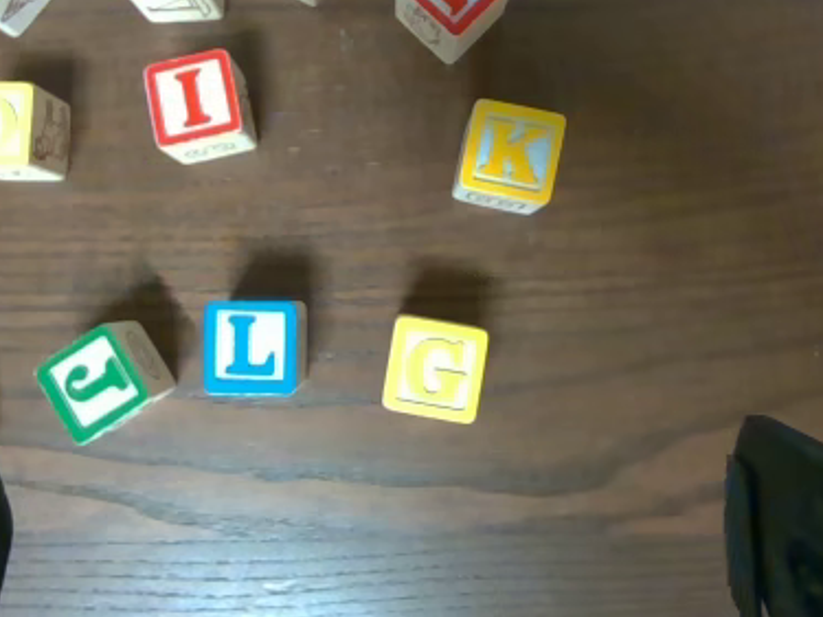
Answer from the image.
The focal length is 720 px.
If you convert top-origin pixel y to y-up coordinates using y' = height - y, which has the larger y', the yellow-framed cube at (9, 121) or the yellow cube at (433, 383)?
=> the yellow-framed cube
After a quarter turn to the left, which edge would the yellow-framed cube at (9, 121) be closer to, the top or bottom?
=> bottom
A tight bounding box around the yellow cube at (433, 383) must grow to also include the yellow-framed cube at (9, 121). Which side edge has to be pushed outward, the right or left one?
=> left
